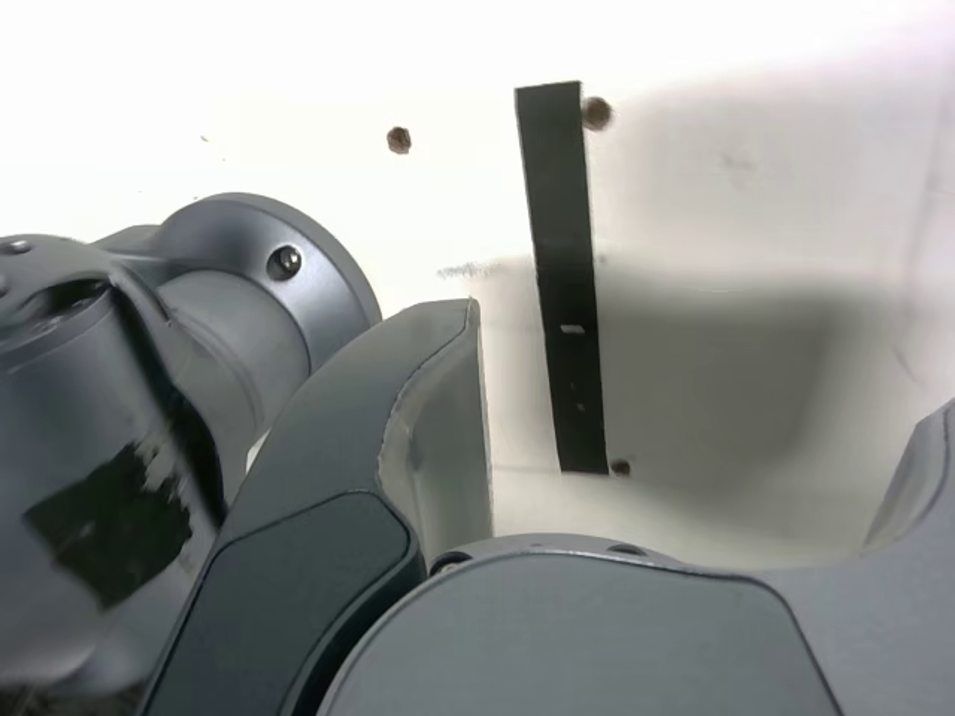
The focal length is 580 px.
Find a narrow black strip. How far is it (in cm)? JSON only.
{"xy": [548, 108], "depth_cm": 17.3}
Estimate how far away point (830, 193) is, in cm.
16.3
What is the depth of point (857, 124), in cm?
15.3
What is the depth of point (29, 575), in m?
0.132
